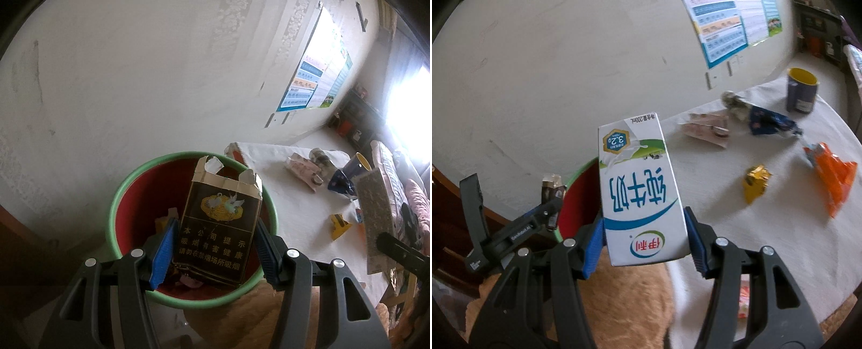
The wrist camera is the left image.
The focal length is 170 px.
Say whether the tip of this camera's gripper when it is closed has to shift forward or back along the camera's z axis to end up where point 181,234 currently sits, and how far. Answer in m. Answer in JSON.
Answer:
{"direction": "back", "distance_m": 0.028}

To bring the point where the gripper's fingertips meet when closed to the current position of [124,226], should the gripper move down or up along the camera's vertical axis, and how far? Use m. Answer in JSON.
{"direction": "down", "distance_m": 0.034}

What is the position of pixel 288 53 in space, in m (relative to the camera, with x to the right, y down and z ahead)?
(0.257, -0.441, 0.401)

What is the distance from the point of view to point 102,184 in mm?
361

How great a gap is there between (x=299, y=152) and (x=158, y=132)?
37.6cm

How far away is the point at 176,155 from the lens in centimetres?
27.2

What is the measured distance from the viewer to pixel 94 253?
50.2 cm

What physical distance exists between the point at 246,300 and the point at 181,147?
0.426 m

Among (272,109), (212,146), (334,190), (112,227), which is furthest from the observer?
(272,109)

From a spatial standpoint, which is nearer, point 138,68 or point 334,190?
point 138,68

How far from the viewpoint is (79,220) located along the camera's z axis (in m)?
0.372

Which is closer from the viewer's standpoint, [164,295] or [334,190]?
[164,295]

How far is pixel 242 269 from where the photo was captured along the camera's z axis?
0.092 meters

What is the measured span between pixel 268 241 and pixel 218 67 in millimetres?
386

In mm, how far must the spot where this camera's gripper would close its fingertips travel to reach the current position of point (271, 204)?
137

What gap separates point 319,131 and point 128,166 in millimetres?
2028

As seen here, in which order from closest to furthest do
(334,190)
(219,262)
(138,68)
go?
(219,262)
(138,68)
(334,190)

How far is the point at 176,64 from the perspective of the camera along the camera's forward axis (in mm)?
261

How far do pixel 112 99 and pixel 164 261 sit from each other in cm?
29.5

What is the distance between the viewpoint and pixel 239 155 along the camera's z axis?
0.344 metres

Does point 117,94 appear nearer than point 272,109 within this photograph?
Yes

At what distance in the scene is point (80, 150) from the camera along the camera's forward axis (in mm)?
254

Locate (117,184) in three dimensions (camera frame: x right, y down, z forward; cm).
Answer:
(-27.0, 0.9, 39.8)

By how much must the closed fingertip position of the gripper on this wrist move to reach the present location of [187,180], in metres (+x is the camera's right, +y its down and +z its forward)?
(-0.052, -0.037, 0.181)

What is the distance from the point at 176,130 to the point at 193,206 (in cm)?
34.9

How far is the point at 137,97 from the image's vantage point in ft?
0.875

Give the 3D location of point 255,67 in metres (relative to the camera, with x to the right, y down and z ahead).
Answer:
(0.117, -0.328, 0.389)
